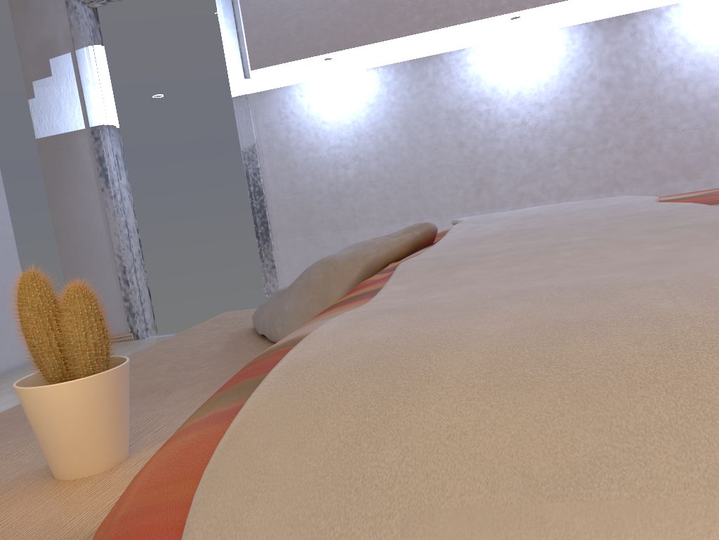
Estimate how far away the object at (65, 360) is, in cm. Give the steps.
Endpoints: (74, 279), (73, 479)
Actual size ≈ 26.8 cm
Size in pixels = √((74 - 73)² + (479 - 279)²) = 200 px
Focal length ≈ 620 px
Depth = focal length × actual size / size in pixels = 620 × 26.8 / 200 = 83.1 cm
